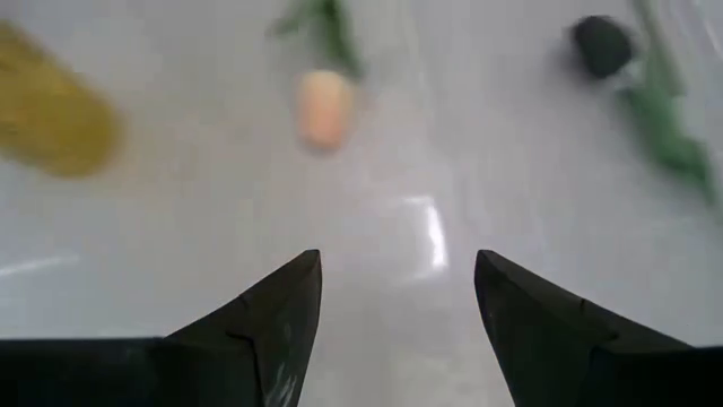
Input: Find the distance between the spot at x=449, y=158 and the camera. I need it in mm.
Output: roughly 246 mm
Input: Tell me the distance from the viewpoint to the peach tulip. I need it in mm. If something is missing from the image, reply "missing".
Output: roughly 226 mm
